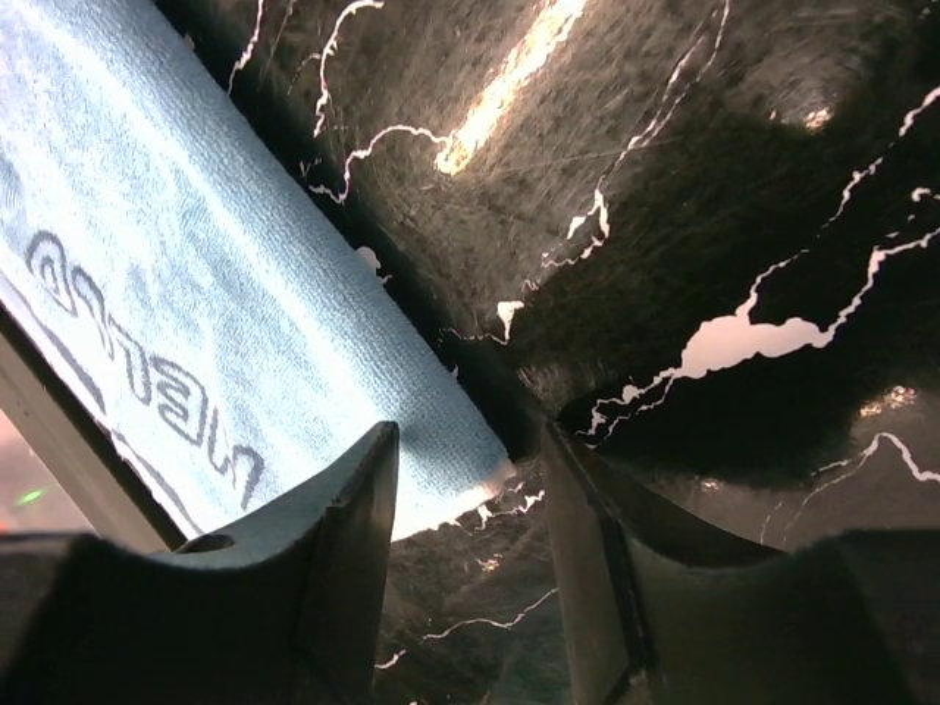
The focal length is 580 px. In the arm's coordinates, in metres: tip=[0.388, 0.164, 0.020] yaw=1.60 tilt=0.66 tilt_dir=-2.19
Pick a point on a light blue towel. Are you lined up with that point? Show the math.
Light blue towel: at (203, 309)
Going straight down, the gripper lands at: (495, 408)
Gap right in the image ≈ -0.116 m
Gap up in the image ≈ 0.007 m
Image right, in the arm's axes = (cos(yaw), sin(yaw)) = (cos(1.60), sin(1.60)) = (-0.029, 1.000)
Image up, in the arm's axes = (-sin(yaw), cos(yaw)) = (-1.000, -0.029)
Move = gap right × image right + gap up × image up = -0.116 × (-0.029, 1.000) + 0.007 × (-1.000, -0.029) = (-0.004, -0.116) m
New position = tip + move = (0.388, 0.164) + (-0.004, -0.116) = (0.384, 0.048) m
Distance to move = √((-0.004)² + (-0.116)²) = 0.116 m
Lined up (within 0.02 m)? 0.116 ≥ 0.02, so no
